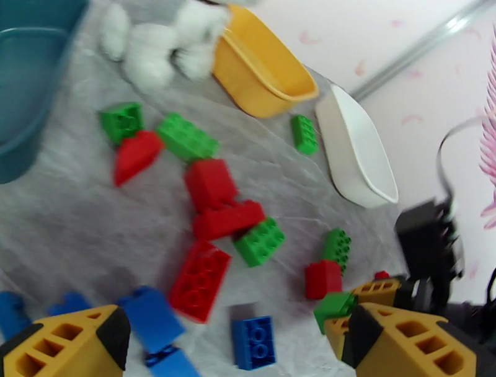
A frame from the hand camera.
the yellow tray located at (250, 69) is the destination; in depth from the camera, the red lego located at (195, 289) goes farther
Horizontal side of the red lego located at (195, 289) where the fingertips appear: right
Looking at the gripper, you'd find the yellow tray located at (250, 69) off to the right in this shot.
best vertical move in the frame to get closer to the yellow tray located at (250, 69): up
